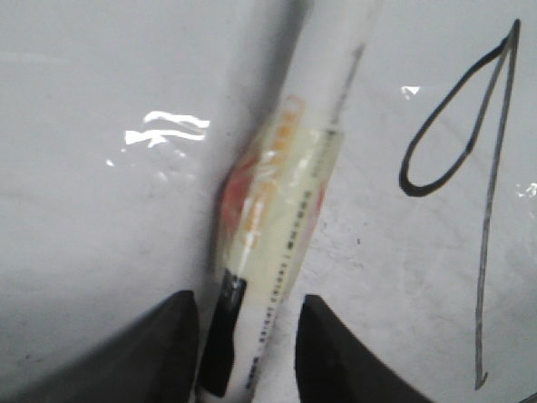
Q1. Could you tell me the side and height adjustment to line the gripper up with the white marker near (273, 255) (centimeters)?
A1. Right 0.7 cm, up 2.3 cm.

